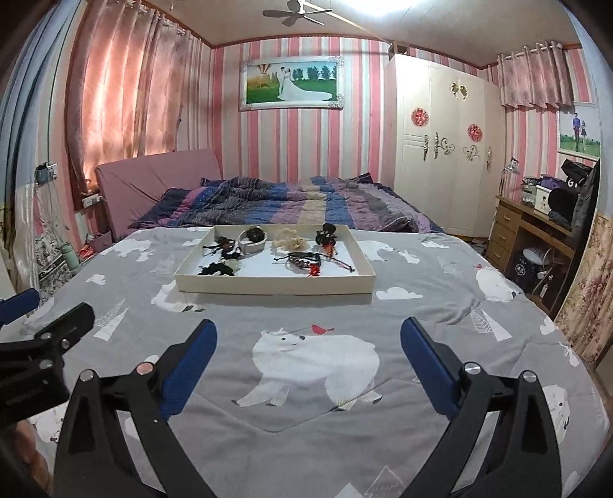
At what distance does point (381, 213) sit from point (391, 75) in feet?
6.377

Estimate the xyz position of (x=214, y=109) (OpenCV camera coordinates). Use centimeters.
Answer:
(-127.9, -195.8, 264.5)

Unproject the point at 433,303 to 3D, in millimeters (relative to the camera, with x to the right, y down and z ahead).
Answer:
(206, 85, 341)

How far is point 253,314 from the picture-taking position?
1.048 feet

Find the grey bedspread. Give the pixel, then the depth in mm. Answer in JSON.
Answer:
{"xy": [422, 267], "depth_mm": 442}

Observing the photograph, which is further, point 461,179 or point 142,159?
point 461,179

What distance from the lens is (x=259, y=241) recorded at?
1.748 feet

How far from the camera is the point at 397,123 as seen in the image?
2123 millimetres

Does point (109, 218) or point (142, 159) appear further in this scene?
point (142, 159)

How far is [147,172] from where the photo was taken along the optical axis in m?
1.602

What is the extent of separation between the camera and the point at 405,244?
21.37 inches

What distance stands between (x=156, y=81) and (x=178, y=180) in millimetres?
1066

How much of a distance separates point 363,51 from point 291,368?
136.62 inches

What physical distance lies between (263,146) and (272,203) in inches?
59.88

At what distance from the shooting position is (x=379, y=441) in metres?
0.155

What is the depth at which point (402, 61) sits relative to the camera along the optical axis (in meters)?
1.801

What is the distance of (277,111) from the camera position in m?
2.654
